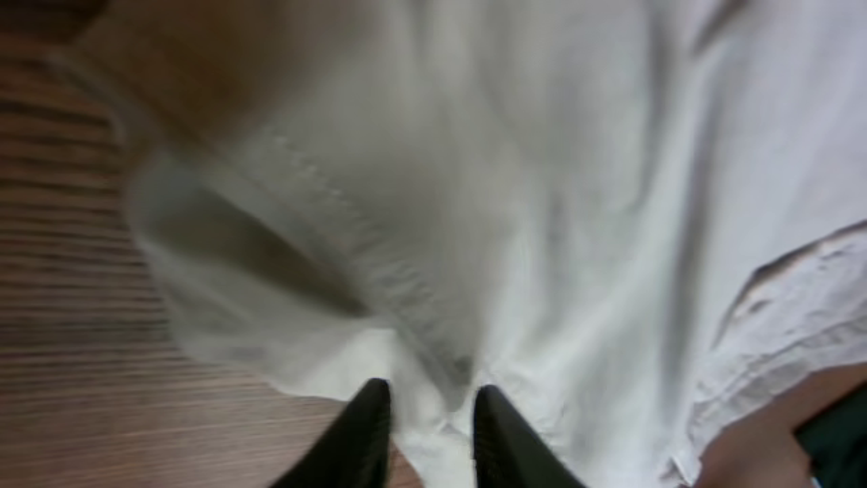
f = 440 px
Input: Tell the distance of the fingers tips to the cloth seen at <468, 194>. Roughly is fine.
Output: 6 centimeters
